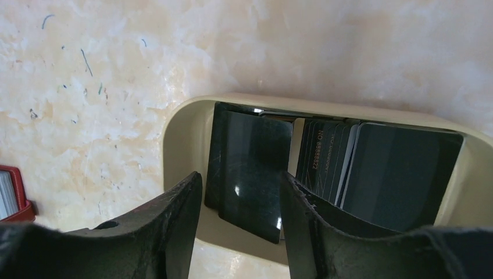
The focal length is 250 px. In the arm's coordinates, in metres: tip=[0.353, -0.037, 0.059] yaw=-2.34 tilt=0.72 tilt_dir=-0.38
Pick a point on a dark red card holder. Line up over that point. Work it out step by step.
Dark red card holder: at (24, 215)
Where the gripper would land: (251, 164)
Offset right in the image ≈ -0.277 m
Offset up in the image ≈ -0.097 m
Image right, in the arm's axes = (cos(yaw), sin(yaw)) = (cos(-2.34), sin(-2.34)) = (-0.696, -0.718)
Image up, in the arm's axes = (-sin(yaw), cos(yaw)) = (0.718, -0.696)
Move = offset right × image right + offset up × image up = -0.277 × (-0.696, -0.718) + (-0.097) × (0.718, -0.696) = (0.123, 0.266) m
Goal = tip + move = (0.353, -0.037) + (0.123, 0.266) = (0.476, 0.229) m
Distance to move = √(0.123² + 0.266²) = 0.293 m
Lined up to begin with (within 0.02 m)? 0.293 ≥ 0.02, so no
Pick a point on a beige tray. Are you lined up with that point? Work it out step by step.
Beige tray: at (466, 206)
Where the gripper would land: (251, 164)
Offset right in the image ≈ 0.123 m
Offset up in the image ≈ -0.010 m
Image right, in the arm's axes = (cos(yaw), sin(yaw)) = (cos(-2.34), sin(-2.34)) = (-0.696, -0.718)
Image up, in the arm's axes = (-sin(yaw), cos(yaw)) = (0.718, -0.696)
Move = offset right × image right + offset up × image up = 0.123 × (-0.696, -0.718) + (-0.010) × (0.718, -0.696) = (-0.093, -0.081) m
Goal = tip + move = (0.353, -0.037) + (-0.093, -0.081) = (0.260, -0.118) m
Distance to move = √((-0.093)² + (-0.081)²) = 0.123 m
Lined up (within 0.02 m)? 0.123 ≥ 0.02, so no
